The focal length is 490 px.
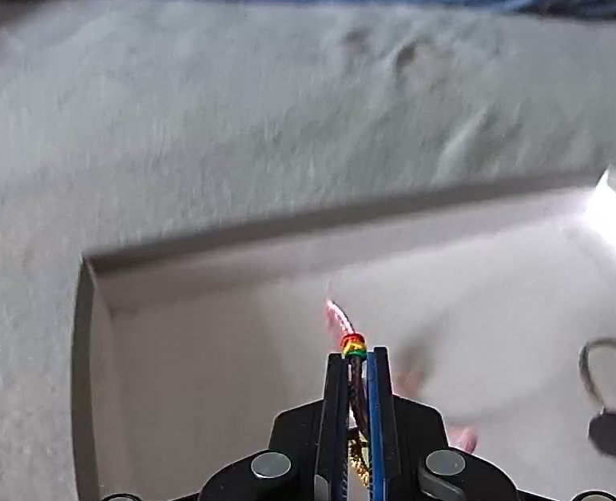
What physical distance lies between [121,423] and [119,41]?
0.44 meters

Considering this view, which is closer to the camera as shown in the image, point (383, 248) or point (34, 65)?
point (383, 248)

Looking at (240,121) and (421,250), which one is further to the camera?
(240,121)

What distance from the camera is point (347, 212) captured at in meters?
0.22

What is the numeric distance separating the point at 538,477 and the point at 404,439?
0.11m

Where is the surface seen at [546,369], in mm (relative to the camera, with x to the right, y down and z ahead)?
(104, 53, 194)

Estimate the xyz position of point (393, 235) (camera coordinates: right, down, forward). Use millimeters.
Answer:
(41, -7, 234)

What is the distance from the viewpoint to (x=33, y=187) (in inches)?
10.96

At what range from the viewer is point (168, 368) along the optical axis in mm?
190

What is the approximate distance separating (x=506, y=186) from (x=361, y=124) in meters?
0.14

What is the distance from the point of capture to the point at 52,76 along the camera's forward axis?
40.4cm

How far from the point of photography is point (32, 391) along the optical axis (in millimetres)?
176

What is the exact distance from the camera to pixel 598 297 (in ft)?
0.74

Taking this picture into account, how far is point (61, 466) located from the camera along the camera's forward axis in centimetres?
15.5

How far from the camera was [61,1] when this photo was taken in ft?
2.00

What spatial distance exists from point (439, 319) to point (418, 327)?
1.2cm

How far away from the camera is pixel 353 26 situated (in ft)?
1.82

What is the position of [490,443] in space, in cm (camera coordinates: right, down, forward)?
(6.8, 7.4, 16.9)

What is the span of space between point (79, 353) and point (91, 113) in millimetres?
256

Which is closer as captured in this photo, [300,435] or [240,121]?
[300,435]

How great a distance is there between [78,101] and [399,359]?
330 millimetres

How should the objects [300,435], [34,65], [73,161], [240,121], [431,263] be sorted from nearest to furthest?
[300,435] < [431,263] < [73,161] < [240,121] < [34,65]

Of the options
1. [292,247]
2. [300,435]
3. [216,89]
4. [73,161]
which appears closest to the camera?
[300,435]
